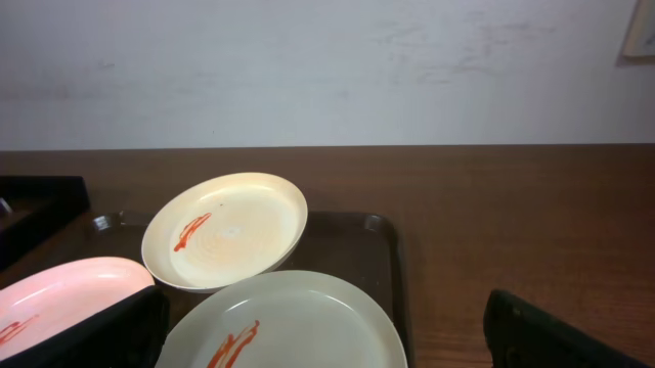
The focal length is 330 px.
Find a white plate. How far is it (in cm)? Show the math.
Pixel: (321, 325)
Endpoints: (182, 319), (388, 319)
Apparent size = 388 - 182 = 206 px
Physical size ~ 17.0 cm
Distance from the camera = focal length * physical size / apparent size = 330 * 17.0 / 206 = 27.2 cm
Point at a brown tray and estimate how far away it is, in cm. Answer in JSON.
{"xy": [349, 248], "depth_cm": 37.3}
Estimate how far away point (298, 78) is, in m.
0.586
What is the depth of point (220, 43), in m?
0.577
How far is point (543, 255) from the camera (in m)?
0.341
